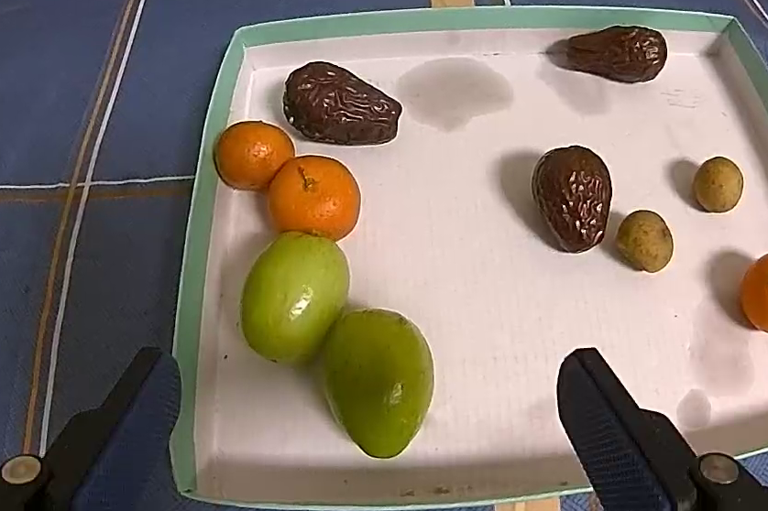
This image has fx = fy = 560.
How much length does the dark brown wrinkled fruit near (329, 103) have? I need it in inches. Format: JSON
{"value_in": 2.1}

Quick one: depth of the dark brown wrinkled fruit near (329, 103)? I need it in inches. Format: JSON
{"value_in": 9.9}

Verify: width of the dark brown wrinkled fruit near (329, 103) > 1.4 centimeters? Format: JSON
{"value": true}

